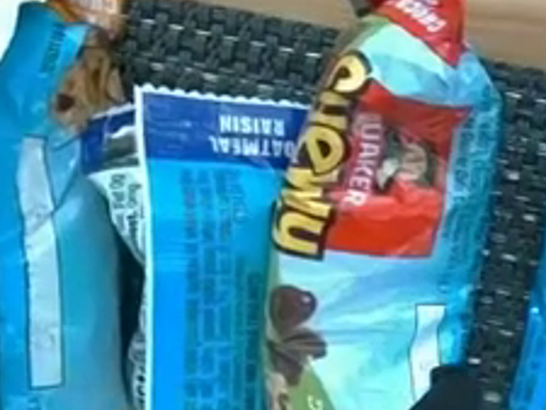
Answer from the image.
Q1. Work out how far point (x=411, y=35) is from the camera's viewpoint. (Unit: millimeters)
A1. about 122 mm

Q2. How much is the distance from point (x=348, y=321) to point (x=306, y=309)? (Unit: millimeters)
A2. about 7 mm

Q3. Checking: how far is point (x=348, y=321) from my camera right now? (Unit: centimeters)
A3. about 13.2 cm

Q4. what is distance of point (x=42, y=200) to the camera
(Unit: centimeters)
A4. about 14.8 cm

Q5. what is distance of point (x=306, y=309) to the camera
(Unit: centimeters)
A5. about 13.3 cm

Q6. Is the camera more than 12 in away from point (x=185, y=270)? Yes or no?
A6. no

